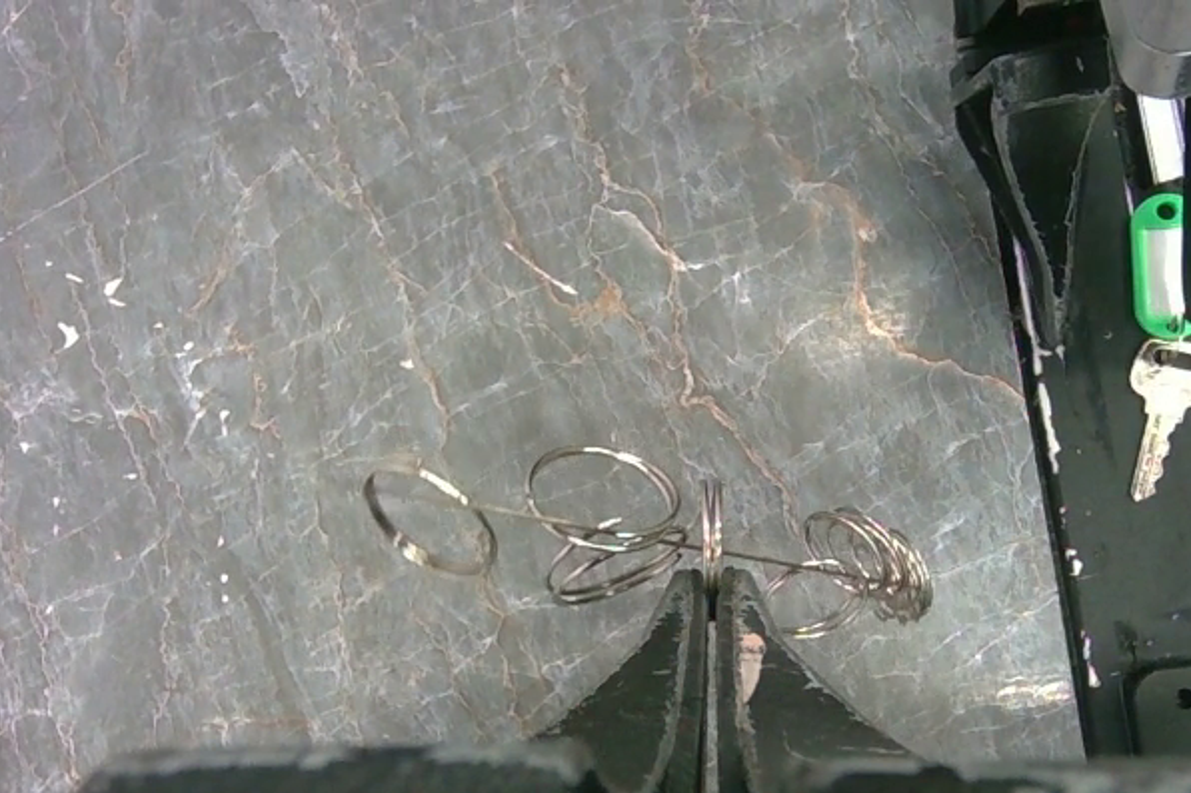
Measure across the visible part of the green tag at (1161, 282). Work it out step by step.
True size ~ 4.8 cm
Opposite edges: (1152, 197), (1167, 338)
Apparent size = sqrt((1167 - 1152)**2 + (338 - 197)**2) = 142 px
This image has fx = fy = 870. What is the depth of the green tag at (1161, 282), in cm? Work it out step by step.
Depth = focal length * true size / apparent size = 870 * 4.8 / 142 = 29.4 cm
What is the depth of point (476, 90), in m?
0.319
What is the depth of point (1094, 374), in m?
0.280
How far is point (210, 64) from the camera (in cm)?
33.5
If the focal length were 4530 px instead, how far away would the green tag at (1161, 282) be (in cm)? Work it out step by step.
Depth = focal length * true size / apparent size = 4530 * 4.8 / 142 = 153.1 cm
